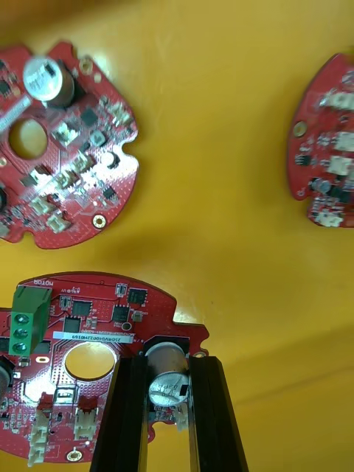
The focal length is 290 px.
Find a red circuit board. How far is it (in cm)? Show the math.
Pixel: (101, 192)
Opposite edges: (69, 43), (69, 245)
Size in pixels = 245 - 43 = 202 px
Physical size ≈ 9.1 cm
Distance from the camera = focal length · physical size / size in pixels = 290 · 9.1 / 202 = 13.1 cm
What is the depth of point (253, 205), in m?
0.159
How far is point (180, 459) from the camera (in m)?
0.198
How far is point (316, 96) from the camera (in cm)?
12.9
